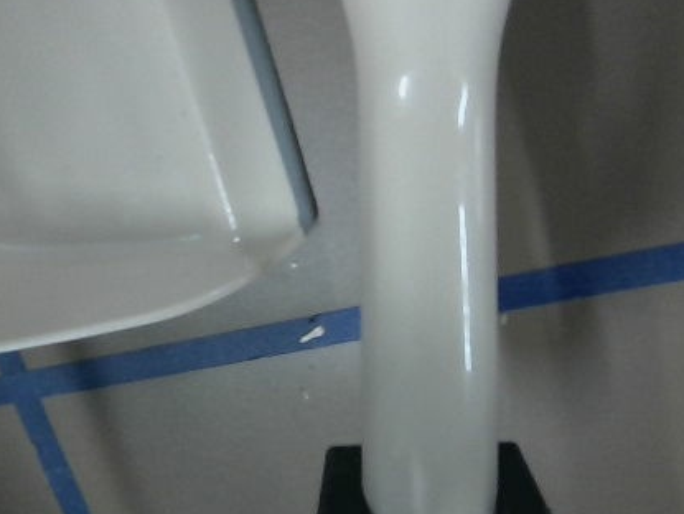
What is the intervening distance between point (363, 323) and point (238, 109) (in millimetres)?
84

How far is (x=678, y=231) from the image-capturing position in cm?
18.5

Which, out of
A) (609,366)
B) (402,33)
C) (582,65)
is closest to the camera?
(402,33)

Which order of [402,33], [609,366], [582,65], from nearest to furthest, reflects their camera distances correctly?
1. [402,33]
2. [582,65]
3. [609,366]

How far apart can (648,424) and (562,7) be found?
11.2cm

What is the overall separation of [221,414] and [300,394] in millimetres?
27

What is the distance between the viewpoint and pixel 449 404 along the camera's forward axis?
0.131 m

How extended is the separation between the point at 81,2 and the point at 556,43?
0.387 ft

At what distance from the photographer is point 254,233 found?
0.208 metres

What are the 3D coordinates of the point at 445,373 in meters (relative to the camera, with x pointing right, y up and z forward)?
(0.018, -0.020, 0.130)

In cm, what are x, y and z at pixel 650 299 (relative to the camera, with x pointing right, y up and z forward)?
(7.8, -1.1, 19.3)

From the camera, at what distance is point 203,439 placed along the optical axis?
23.9cm

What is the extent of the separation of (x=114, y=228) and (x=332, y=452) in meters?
0.096

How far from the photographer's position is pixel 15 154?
0.210m

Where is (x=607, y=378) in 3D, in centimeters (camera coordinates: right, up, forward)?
(7.1, -3.2, 20.4)

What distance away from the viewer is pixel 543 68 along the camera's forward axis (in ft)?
0.584

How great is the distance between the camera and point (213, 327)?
0.734 feet

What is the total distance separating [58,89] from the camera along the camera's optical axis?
0.201 metres

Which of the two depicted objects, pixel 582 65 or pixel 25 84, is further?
pixel 25 84

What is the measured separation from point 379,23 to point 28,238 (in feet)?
0.459

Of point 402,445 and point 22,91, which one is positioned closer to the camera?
point 402,445

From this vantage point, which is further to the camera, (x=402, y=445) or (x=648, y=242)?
(x=648, y=242)

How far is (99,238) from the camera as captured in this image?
0.215m
